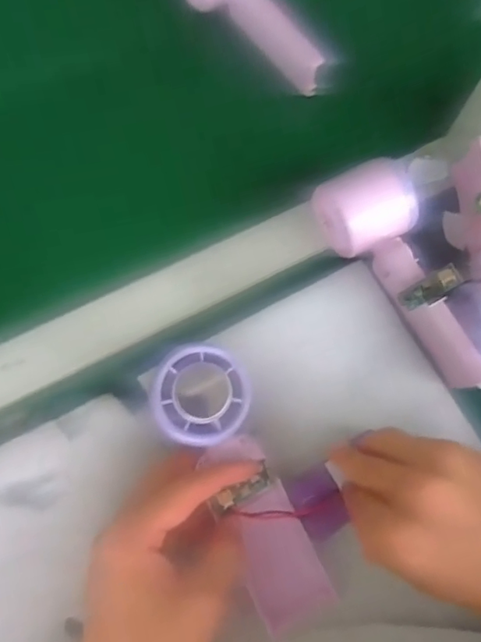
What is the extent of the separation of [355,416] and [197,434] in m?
0.116

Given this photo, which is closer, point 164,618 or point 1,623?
point 164,618

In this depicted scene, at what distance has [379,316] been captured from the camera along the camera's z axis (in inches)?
14.34

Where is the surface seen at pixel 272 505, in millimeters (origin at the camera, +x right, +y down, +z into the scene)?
(19, 107, 313)

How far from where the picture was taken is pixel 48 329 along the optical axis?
36.1 centimetres

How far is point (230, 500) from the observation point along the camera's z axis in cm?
30.3

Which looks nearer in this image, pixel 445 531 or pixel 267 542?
pixel 445 531

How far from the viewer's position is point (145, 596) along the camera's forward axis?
0.250 m

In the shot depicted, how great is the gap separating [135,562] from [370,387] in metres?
0.184

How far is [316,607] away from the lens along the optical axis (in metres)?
0.304

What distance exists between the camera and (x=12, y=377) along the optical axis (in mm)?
357

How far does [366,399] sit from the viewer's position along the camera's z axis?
0.354 m

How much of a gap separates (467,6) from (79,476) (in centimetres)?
57.2

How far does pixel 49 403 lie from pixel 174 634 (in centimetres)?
16.6

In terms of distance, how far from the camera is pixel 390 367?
0.358 meters

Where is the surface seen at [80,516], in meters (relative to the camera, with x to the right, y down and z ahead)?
(-0.096, 0.118, 0.328)

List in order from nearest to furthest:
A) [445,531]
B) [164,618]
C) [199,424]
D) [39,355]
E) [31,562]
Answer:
[445,531], [164,618], [199,424], [31,562], [39,355]

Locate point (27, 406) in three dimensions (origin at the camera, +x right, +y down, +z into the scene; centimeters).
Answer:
(-13.9, 5.5, 35.4)

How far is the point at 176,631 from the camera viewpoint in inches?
9.89

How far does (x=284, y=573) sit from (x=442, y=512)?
0.120 meters

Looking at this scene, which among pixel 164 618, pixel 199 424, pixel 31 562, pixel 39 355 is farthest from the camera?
pixel 39 355

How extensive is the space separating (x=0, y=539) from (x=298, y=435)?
7.37 inches

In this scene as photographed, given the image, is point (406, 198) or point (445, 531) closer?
point (445, 531)
